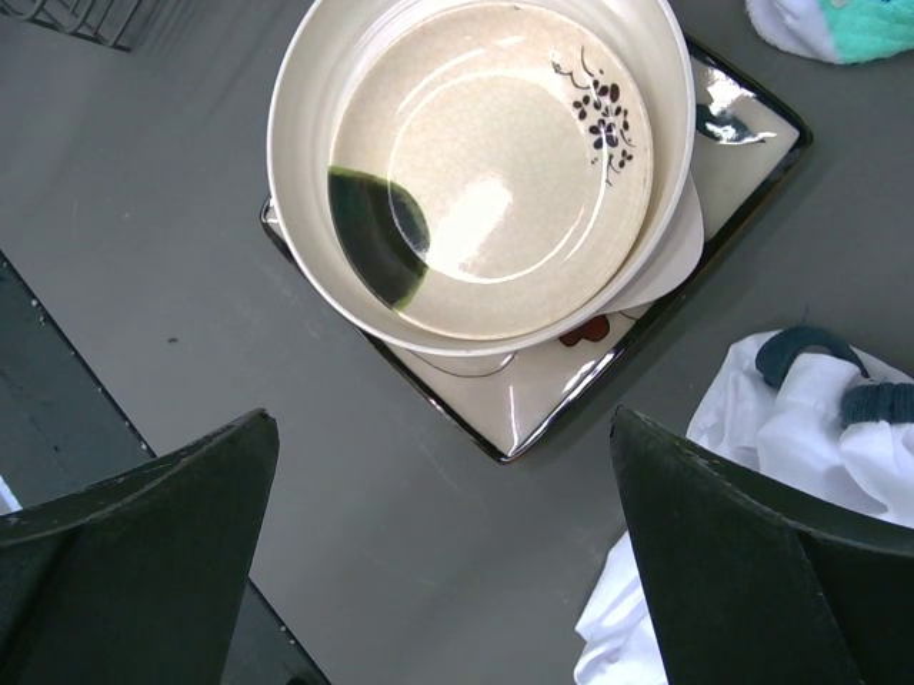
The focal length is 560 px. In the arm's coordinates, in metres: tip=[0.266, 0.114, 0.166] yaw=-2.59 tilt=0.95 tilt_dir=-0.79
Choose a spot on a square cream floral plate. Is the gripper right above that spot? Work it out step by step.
Square cream floral plate: at (571, 387)
Spot straight below the gripper: (529, 399)
Gap right in the picture ≈ 0.022 m
Gap up in the picture ≈ 0.007 m
Picture right, in the arm's axes = (cos(yaw), sin(yaw)) = (cos(-2.59), sin(-2.59)) = (-0.852, -0.524)
Picture up, in the arm's axes = (-sin(yaw), cos(yaw)) = (0.524, -0.852)
Move = gap right × picture right + gap up × picture up = 0.022 × (-0.852, -0.524) + 0.007 × (0.524, -0.852) = (-0.015, -0.017) m
New position = tip + move = (0.266, 0.114) + (-0.015, -0.017) = (0.251, 0.097) m
Distance to move = √((-0.015)² + (-0.017)²) = 0.023 m
Lined up (within 0.02 m)? 0.023 ≥ 0.02, so no
